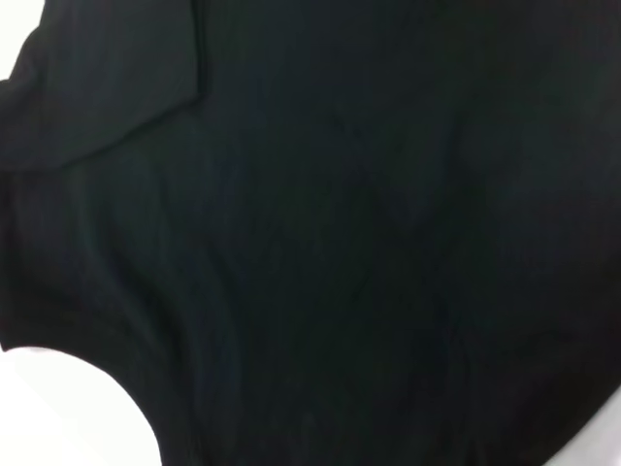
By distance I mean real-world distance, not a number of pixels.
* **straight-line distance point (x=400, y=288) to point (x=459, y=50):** 10.7cm
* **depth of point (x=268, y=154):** 30.5cm
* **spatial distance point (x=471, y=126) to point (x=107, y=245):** 23.1cm
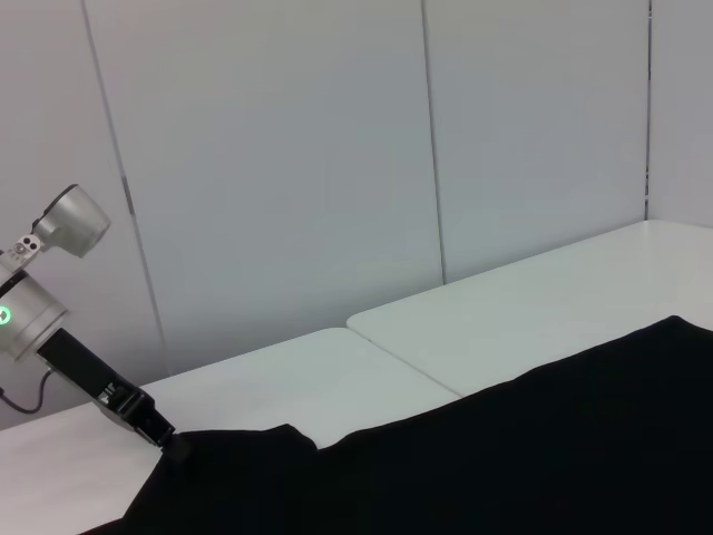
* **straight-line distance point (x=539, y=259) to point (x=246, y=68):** 50.5cm
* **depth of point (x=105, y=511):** 54.9cm
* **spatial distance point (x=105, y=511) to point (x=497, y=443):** 32.4cm
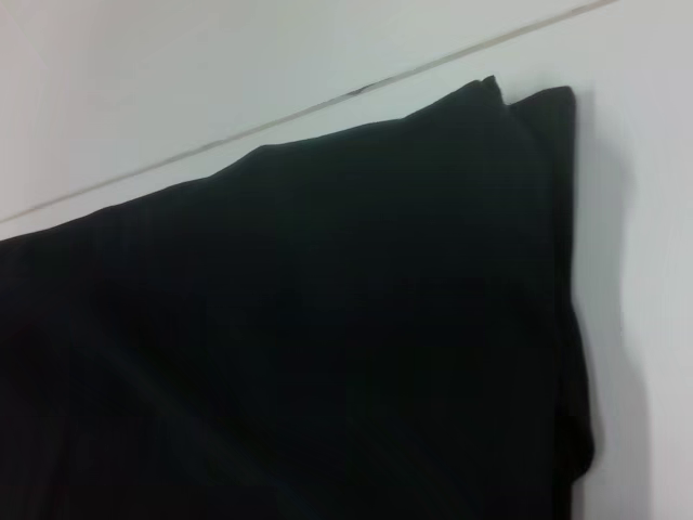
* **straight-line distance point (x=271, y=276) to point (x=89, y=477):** 13.4cm
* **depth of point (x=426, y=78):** 34.2cm
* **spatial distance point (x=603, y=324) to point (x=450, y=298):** 5.8cm
